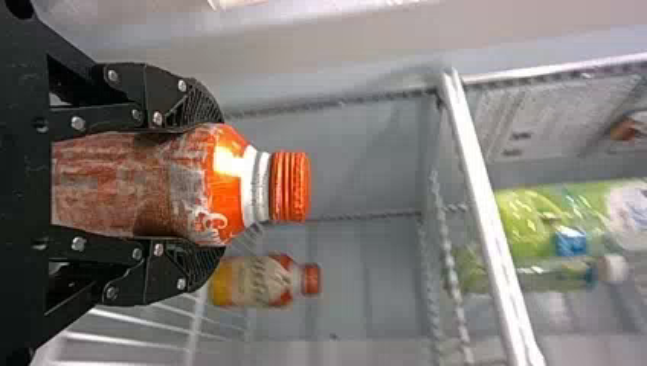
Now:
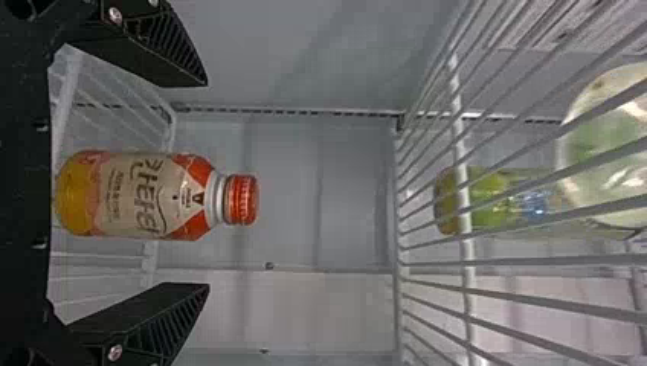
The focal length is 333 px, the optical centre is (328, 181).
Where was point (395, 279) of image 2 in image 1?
[433, 341]
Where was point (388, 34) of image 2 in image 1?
[393, 168]
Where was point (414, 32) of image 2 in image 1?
[408, 165]
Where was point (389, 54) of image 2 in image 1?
[397, 177]
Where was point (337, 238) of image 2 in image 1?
[384, 310]
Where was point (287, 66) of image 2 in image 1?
[334, 191]
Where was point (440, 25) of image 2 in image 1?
[423, 160]
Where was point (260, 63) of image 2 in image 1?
[317, 191]
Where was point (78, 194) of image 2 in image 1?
[223, 281]
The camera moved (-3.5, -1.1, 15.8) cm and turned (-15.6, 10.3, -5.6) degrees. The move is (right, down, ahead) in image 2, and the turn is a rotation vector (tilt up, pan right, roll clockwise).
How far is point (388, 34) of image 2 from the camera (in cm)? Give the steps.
Match in image 1: (393, 168)
Lens distortion: small
Without the rotation = (393, 168) rotated by (15.6, -10.3, 5.6) degrees = (339, 79)
Disparity in x = 339 - 388 = -49 px
Pixels from centre = 339 - 328 = 11 px
Depth = (focal length * move right - pixels from centre * move ahead) / disparity = (333 * (-3.5) - 11 * 15.8) / (-49) = (-1165.5 - 173.8) / (-49) = -1339.3 / (-49) = 27.3 cm
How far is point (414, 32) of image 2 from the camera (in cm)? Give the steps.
Match in image 1: (408, 165)
Lens distortion: small
Without the rotation = (408, 165) rotated by (15.6, -10.3, 5.6) degrees = (354, 78)
Disparity in x = 354 - 414 = -60 px
Pixels from centre = 354 - 328 = 26 px
Depth = (focal length * move right - pixels from centre * move ahead) / disparity = (333 * (-3.5) - 26 * 15.8) / (-60) = (-1165.5 - 410.8) / (-60) = -1576.3 / (-60) = 26.3 cm
